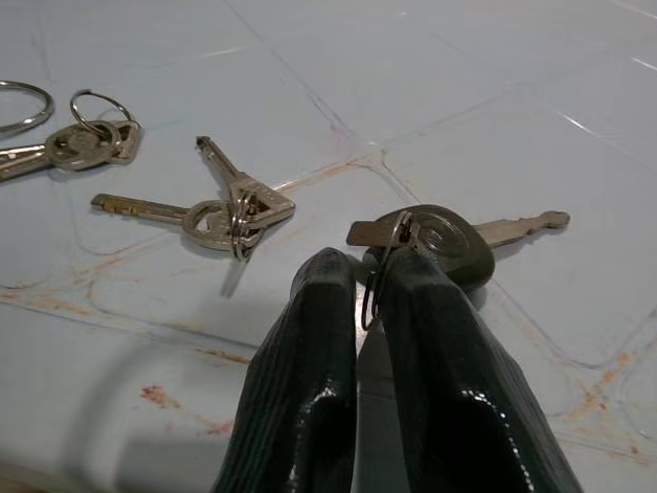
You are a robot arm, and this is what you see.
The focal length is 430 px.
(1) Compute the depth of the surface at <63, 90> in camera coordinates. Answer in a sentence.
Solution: The distance from the camera to the surface at <63, 90> is 18.6 centimeters.
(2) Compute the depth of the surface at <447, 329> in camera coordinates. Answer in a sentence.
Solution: The distance from the camera to the surface at <447, 329> is 6.7 centimeters.
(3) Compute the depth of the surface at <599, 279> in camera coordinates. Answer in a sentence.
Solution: The distance from the camera to the surface at <599, 279> is 13.0 centimeters.
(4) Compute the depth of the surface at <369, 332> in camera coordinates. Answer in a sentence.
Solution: The distance from the camera to the surface at <369, 332> is 12.5 centimeters.
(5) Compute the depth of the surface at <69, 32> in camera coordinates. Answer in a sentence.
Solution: The distance from the camera to the surface at <69, 32> is 22.6 centimeters.
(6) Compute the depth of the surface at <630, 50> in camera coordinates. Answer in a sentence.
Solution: The distance from the camera to the surface at <630, 50> is 26.3 centimeters.
